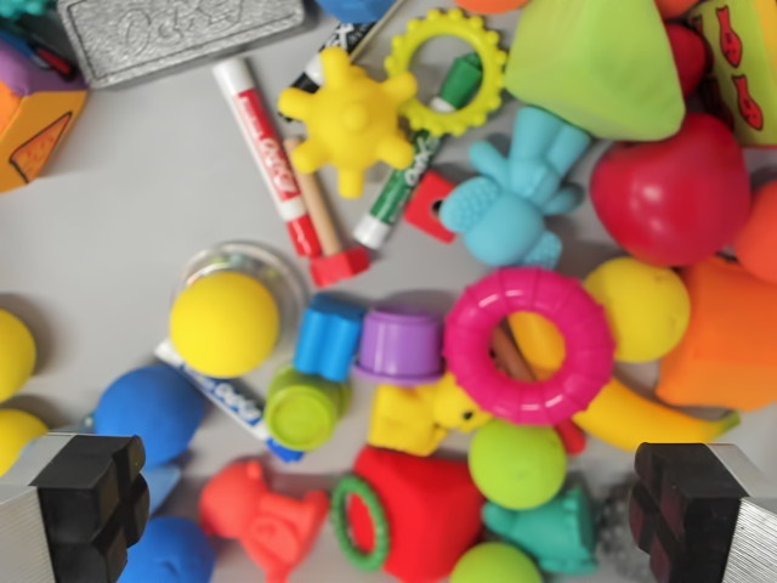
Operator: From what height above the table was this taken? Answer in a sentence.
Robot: It's 378 millimetres up.
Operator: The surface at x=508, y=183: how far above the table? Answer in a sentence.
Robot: Its height is 36 millimetres.
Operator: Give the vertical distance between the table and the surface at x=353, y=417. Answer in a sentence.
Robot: Its height is 0 millimetres.
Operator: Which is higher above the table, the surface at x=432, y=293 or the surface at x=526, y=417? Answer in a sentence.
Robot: It's the surface at x=526, y=417.
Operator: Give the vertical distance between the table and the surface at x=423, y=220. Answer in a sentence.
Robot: It's 28 millimetres up.
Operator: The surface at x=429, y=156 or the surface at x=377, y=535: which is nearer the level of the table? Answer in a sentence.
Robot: It's the surface at x=429, y=156.
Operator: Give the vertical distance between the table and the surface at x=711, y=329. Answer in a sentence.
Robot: Its height is 37 millimetres.
